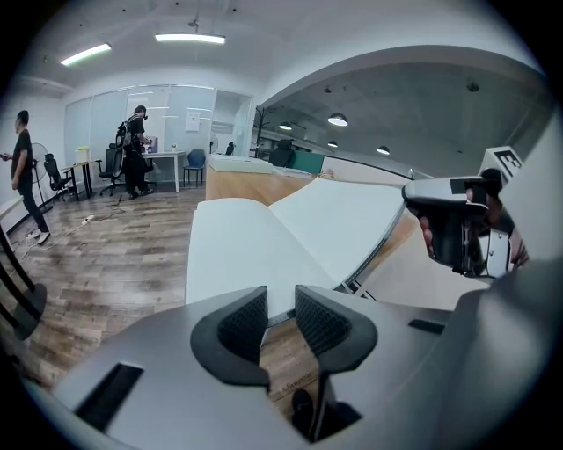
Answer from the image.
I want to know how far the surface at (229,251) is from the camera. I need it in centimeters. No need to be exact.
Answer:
About 14cm
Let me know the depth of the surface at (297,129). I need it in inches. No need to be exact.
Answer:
About 191in
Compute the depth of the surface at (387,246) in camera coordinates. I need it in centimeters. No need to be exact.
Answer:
About 25cm
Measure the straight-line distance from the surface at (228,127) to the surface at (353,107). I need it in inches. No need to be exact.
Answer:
About 148in
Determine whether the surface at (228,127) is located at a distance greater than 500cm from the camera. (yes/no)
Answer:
No
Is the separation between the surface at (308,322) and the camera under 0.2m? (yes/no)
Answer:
Yes
